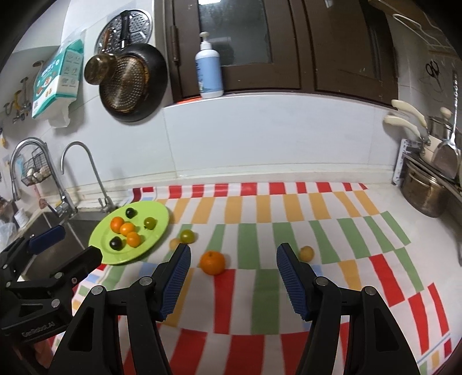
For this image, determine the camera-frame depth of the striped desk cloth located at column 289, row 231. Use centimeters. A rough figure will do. 33 cm
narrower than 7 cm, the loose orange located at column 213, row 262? Yes
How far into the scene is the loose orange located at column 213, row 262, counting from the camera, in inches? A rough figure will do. 10 in
